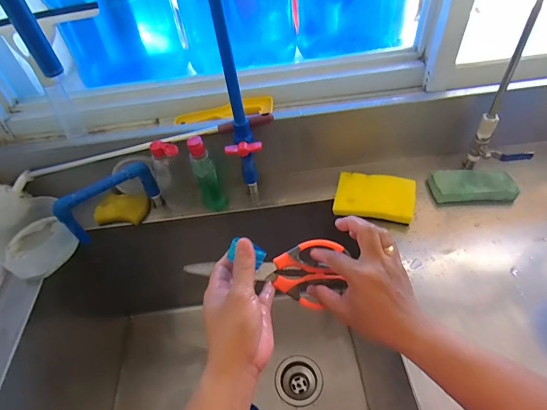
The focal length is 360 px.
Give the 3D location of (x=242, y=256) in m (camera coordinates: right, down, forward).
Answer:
(-0.032, 0.052, 0.364)

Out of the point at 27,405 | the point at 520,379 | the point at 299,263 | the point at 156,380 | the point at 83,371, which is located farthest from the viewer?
the point at 156,380

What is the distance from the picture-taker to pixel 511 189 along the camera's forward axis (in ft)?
2.22

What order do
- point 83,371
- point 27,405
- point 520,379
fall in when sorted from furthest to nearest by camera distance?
point 83,371
point 27,405
point 520,379

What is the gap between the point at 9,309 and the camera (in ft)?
2.06

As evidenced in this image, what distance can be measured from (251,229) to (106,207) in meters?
0.57

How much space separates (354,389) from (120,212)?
26.42 inches

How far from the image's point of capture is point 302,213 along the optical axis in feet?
2.99

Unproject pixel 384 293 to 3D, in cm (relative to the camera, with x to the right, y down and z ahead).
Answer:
(11.9, 9.5, 38.0)

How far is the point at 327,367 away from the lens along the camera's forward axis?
2.874ft

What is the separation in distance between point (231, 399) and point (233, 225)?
3.061 feet

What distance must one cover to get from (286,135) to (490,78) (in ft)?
1.30

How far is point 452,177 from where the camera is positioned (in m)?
0.71

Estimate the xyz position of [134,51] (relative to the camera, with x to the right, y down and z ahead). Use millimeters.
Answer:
(-415, -460, 1064)

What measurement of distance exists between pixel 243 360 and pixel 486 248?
507 mm

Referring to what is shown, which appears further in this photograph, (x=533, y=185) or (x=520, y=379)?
(x=533, y=185)

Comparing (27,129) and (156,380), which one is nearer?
(27,129)

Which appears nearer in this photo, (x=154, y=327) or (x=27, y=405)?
(x=27, y=405)

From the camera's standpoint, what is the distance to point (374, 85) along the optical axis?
782mm

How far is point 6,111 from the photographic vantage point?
72.7 centimetres

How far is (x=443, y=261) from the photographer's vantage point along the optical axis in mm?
614

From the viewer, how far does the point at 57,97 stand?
67.2 centimetres

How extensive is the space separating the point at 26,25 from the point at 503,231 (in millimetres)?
750
